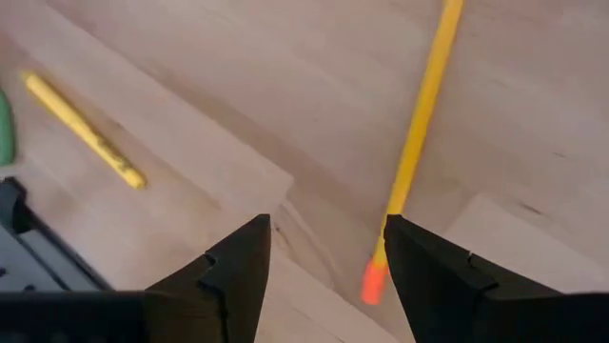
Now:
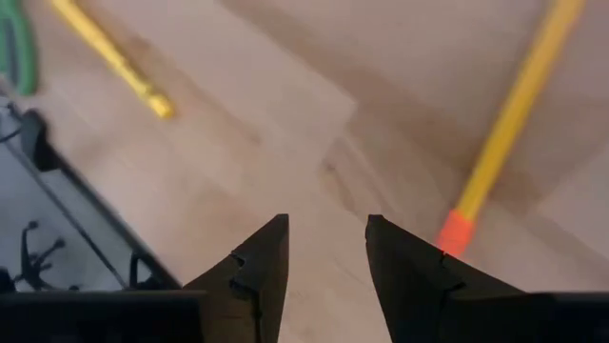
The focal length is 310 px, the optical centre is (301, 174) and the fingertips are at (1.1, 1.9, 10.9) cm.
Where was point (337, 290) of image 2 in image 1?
[291, 328]
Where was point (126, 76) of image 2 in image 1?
[100, 153]
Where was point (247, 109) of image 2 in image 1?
[207, 180]
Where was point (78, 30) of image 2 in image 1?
[55, 112]
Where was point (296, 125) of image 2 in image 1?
[247, 194]
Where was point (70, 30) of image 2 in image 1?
[48, 112]
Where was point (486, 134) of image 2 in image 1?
[389, 201]
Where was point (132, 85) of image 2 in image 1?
[107, 160]
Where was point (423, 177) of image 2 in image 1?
[348, 235]
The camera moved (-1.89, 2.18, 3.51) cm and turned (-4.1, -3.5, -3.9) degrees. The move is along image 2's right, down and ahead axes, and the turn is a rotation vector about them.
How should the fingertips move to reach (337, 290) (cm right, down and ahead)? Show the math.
Same point in image 1: (291, 328)
Lens distortion: small
Corrected for the turn = (291, 328) rotated by (4.1, 3.5, 3.9) degrees = (301, 301)
Shift in x = 301 − 337 = -36 px
Pixels from centre = 301 − 301 = 0 px
Depth = (focal length × move right − pixels from centre × move ahead) / shift = (310 × (-1.89) − 0 × 3.51) / (-36) = (-585.9 − 0) / (-36) = -585.9 / (-36) = 16.3 cm
Right of the camera = (x − centre x) × depth / focal length = (337 − 301) × 16.3 / 310 = 1.9 cm
Down from the camera = (y − centre y) × depth / focal length = (290 − 174) × 16.3 / 310 = 6.1 cm
Offset = (right, down, depth) − fingertips = (1.9, 6.1, 16.3) − (1.1, 1.9, 10.9) = (0.8, 4.2, 5.4) cm
Is that point where the fingertips would close? no
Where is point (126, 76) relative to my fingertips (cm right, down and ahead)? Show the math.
Same point in image 1: (100, 153)
Lens distortion: small
Corrected for the turn = (100, 153) rotated by (4.1, 3.5, 3.9) degrees = (127, 119)
Shift in y = 119 − 76 = 43 px
Pixels from centre = 119 − 174 = -55 px
Depth = (focal length × move down − pixels from centre × move ahead) / shift = (310 × 2.18 − (-55) × 3.51) / 43 = (675.8 − (-193.05)) / 43 = 868.85 / 43 = 20.2 cm
Right of the camera ≈ -11.6 cm
Down from the camera ≈ -6.4 cm
Offset = (right, down, depth) − fingertips = (-11.6, -6.4, 20.2) − (1.1, 1.9, 10.9) = (-12.7, -8.3, 9.3) cm
Is that point where the fingertips would close? no
